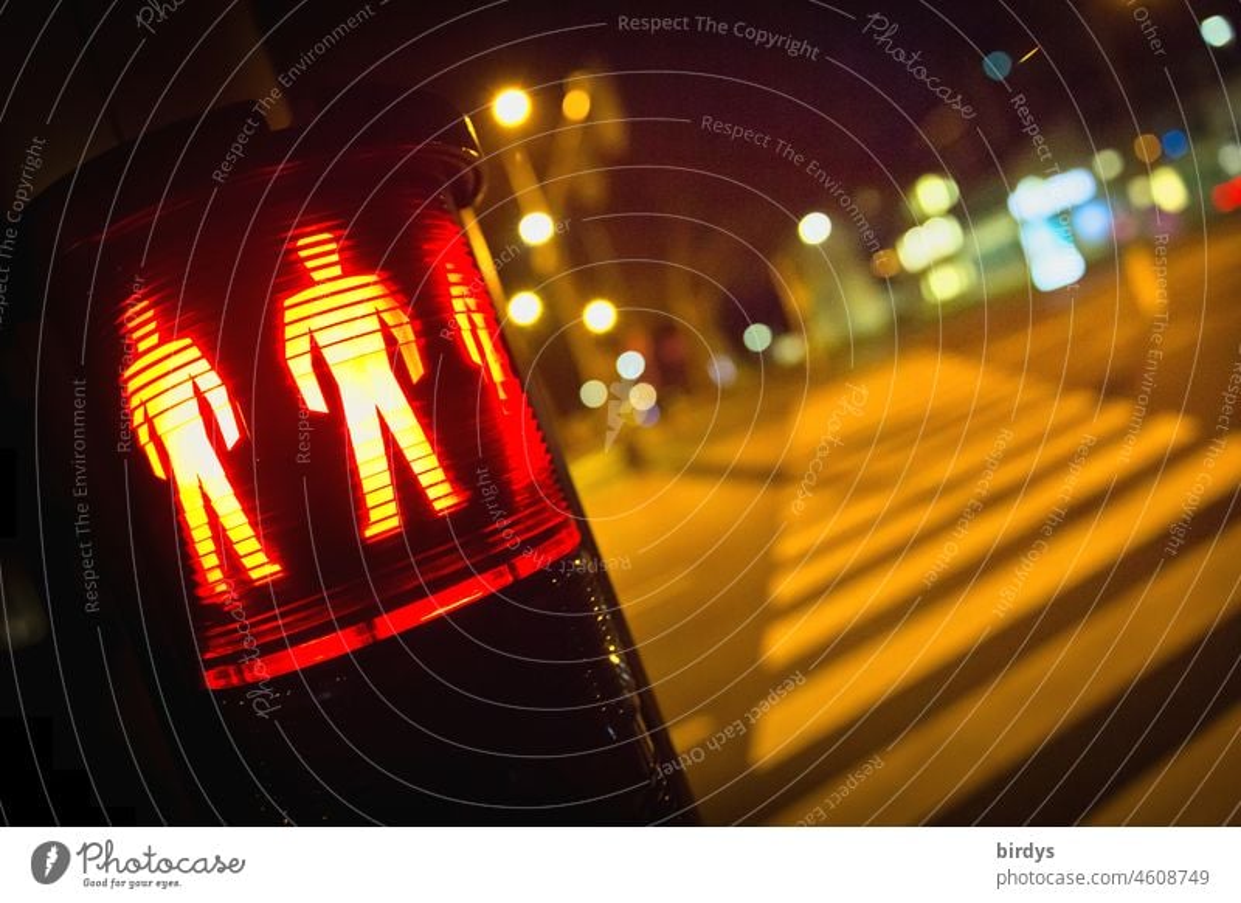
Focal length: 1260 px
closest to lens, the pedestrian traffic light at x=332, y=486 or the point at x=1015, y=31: the pedestrian traffic light at x=332, y=486
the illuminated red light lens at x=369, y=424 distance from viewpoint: 50.3 cm
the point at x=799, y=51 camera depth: 58.9 cm
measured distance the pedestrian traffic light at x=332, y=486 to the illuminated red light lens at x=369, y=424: 2.9 cm
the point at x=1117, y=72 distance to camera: 66.5 cm
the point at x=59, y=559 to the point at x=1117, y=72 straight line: 57.5 cm
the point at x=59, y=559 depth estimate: 54.2 cm
